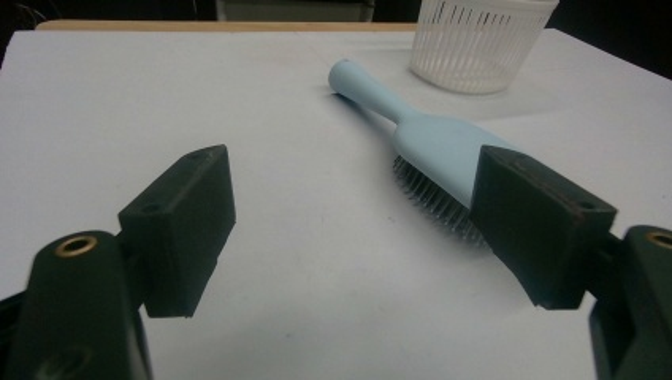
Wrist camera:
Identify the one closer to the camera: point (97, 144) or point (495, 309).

point (495, 309)

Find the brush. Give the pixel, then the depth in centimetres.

(431, 133), 22.7 centimetres

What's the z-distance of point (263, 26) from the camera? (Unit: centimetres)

50.1

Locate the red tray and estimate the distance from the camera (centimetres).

Not in the image.

